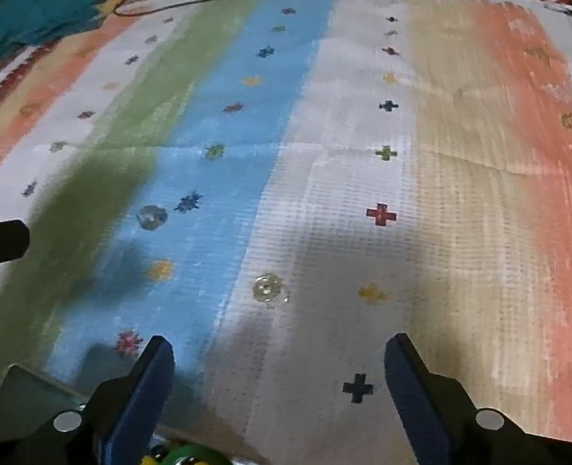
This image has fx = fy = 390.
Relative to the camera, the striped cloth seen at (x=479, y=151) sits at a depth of 27.5 cm.
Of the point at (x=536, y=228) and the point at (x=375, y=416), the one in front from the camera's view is the point at (x=375, y=416).
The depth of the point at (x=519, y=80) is 33.3 cm.
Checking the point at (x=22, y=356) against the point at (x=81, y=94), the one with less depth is the point at (x=22, y=356).
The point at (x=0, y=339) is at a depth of 22.9 cm.
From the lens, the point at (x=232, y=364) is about 20.9 cm away.
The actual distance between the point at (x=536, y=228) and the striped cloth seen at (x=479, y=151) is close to 7.9 cm.
